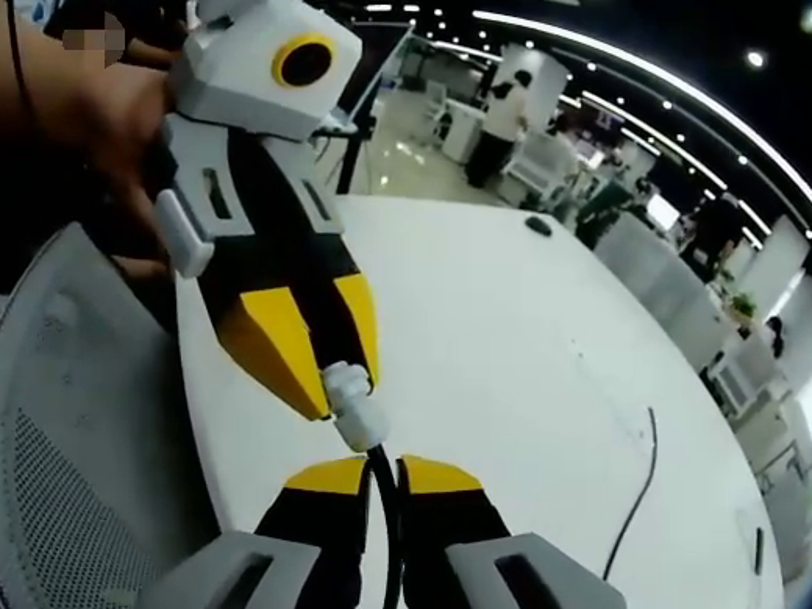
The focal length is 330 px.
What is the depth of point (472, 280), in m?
0.578
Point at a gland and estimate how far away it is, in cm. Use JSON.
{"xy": [347, 392], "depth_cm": 10.8}
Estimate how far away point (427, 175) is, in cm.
334.4
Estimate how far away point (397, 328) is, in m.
0.435
